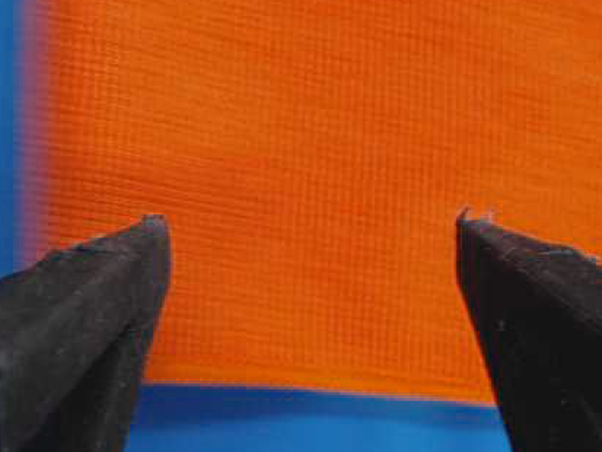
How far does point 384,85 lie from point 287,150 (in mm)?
27

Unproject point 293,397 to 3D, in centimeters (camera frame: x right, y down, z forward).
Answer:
(-0.2, 3.8, 20.9)

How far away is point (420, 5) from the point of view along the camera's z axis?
21.1 centimetres

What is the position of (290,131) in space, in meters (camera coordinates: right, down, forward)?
(-0.002, -0.021, 0.204)

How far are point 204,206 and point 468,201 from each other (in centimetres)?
6.0

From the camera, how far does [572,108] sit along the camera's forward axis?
219 millimetres

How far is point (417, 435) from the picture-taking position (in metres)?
0.21

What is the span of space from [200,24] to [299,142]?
0.110ft

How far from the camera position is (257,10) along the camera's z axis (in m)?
0.20

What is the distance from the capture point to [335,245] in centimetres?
20.5

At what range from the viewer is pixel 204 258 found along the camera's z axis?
0.20 meters

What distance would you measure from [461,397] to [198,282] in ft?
0.21

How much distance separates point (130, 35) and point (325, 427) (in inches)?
3.82

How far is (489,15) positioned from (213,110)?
0.07 meters

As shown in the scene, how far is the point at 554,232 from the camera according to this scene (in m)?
0.21

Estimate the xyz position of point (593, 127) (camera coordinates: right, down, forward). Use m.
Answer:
(0.069, -0.023, 0.219)

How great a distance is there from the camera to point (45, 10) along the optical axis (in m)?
0.20

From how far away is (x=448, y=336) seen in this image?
0.691ft
